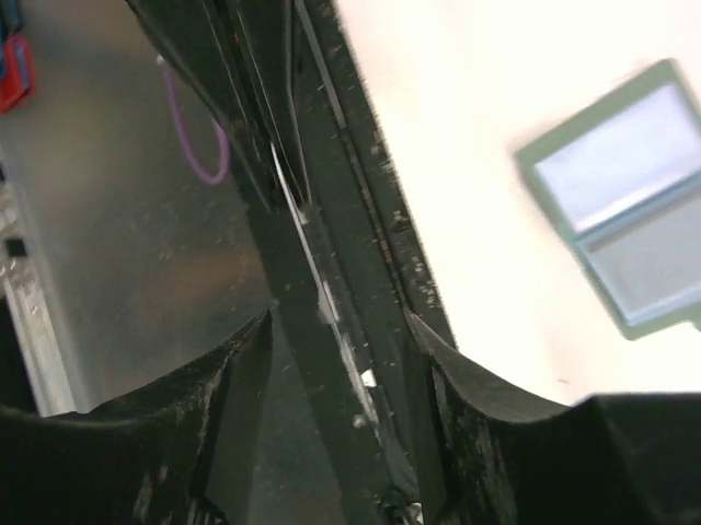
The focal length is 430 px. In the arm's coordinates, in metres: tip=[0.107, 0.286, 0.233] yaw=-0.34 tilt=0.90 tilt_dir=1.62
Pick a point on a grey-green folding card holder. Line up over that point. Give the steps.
Grey-green folding card holder: at (611, 175)
Where the gripper would land: (462, 272)
Offset right in the image ≈ 0.104 m
Offset up in the image ≈ 0.070 m
Image right, in the arm's axes = (cos(yaw), sin(yaw)) = (cos(-0.34), sin(-0.34)) = (0.943, -0.333)
Image up, in the arm's axes = (-sin(yaw), cos(yaw)) = (0.333, 0.943)
Move = offset right × image right + offset up × image up = 0.104 × (0.943, -0.333) + 0.070 × (0.333, 0.943) = (0.121, 0.031) m
New position = tip + move = (0.107, 0.286) + (0.121, 0.031) = (0.228, 0.317) m
Distance to move = √(0.121² + 0.031²) = 0.125 m
Lined up before the move (within 0.02 m)? 0.125 ≥ 0.02, so no
